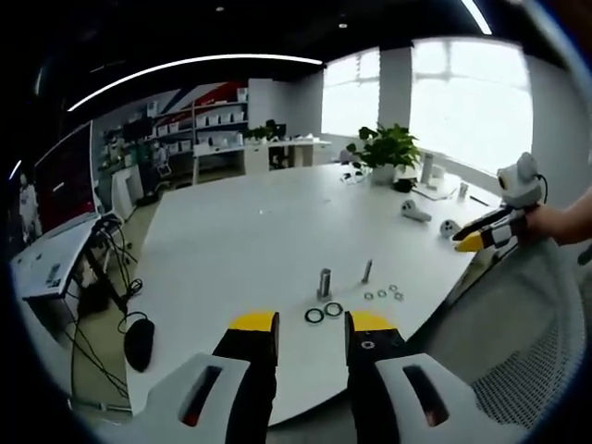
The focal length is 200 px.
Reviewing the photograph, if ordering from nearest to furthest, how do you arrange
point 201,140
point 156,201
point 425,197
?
point 425,197
point 156,201
point 201,140

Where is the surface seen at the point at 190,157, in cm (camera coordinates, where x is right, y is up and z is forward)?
(-328.0, 188.4, 444.5)

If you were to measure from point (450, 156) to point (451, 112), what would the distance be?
0.625m

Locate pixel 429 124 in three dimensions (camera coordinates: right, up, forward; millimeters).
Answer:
(1692, 1425, 2091)

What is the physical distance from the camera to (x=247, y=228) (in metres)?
0.607

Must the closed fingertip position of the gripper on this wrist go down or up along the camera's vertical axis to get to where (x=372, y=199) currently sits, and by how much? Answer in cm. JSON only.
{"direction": "up", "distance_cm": 17.1}

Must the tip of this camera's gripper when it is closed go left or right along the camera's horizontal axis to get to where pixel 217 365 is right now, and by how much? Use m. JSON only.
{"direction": "left", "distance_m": 0.032}

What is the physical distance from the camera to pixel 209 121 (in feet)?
15.363

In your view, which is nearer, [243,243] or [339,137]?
[243,243]

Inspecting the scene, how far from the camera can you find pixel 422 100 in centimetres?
203.7

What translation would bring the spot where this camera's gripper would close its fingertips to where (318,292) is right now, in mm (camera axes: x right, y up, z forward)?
(22, -81, 246)

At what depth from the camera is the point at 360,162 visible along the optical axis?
3.319 feet

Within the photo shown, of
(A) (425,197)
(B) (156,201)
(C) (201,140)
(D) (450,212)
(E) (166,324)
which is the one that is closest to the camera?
(E) (166,324)

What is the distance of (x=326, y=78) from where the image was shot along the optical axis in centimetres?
383.0

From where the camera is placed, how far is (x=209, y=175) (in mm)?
3985

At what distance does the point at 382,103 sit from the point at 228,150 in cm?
272.7

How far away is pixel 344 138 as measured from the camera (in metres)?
3.832

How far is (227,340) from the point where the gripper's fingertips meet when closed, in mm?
62

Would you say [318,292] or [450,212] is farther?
[450,212]

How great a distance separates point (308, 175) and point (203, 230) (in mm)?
773

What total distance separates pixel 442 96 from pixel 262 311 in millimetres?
3037

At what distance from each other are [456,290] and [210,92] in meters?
6.732

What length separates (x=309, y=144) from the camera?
11.887 feet

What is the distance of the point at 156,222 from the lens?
63.4cm

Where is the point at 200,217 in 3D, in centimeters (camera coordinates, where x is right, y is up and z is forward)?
(-41.9, 3.2, 67.2)

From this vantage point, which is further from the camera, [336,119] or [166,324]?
[336,119]

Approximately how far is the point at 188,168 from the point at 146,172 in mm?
1342
